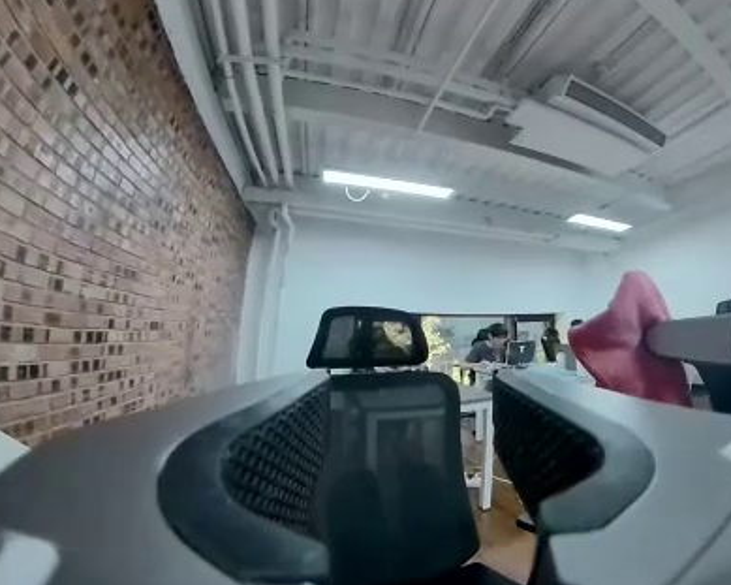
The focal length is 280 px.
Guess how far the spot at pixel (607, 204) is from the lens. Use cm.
Approximately 294.7 cm
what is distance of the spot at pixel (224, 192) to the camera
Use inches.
Approximately 88.5 in
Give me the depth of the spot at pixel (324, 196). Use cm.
Approximately 290.1 cm
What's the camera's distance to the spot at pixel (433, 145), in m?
Approximately 2.428 m
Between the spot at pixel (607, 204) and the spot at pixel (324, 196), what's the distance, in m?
Approximately 3.834 m
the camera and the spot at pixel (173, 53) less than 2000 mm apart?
Yes
